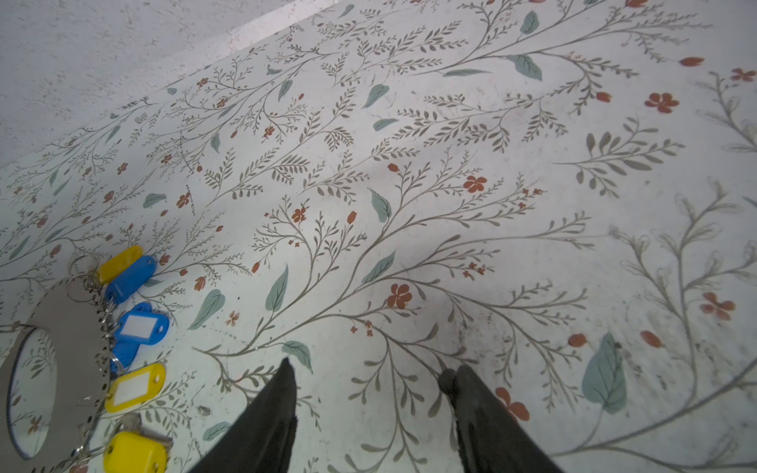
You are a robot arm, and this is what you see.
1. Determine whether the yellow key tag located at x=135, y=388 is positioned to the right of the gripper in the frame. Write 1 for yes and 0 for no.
0
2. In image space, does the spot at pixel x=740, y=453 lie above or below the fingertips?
below
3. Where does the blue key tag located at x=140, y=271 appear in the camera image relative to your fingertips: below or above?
above
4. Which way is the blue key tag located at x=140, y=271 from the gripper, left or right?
left
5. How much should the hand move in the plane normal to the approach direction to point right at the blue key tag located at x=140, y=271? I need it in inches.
left: 8.1; down: 1.9
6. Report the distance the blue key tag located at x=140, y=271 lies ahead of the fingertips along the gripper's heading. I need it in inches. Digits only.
5.3
